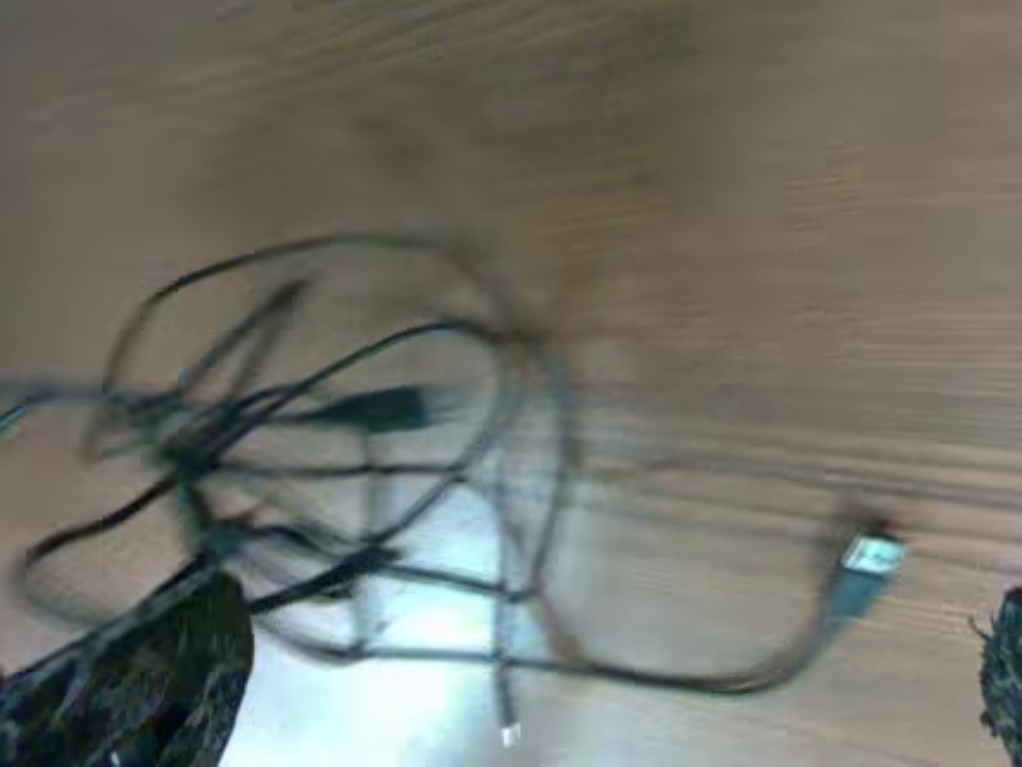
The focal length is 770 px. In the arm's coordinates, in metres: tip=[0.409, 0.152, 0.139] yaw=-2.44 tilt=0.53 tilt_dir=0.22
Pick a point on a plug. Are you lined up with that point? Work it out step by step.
Plug: pixel (866, 554)
Spot straight below the gripper: (864, 375)
Gap right in the image ~ 0.004 m
Gap up in the image ~ -0.054 m
Image right, in the arm's axes = (cos(yaw), sin(yaw)) = (cos(-2.44), sin(-2.44)) = (-0.764, -0.645)
Image up, in the arm's axes = (-sin(yaw), cos(yaw)) = (0.645, -0.764)
Move = gap right * image right + gap up * image up = 0.004 * (-0.764, -0.645) + (-0.054) * (0.645, -0.764) = (-0.038, 0.039) m
Goal = tip + move = (0.409, 0.152) + (-0.038, 0.039) = (0.371, 0.191) m
Length of the move = sqrt((-0.038)**2 + 0.039**2) = 0.054 m
Lined up (within 0.02 m)? 0.054 >= 0.02, so no
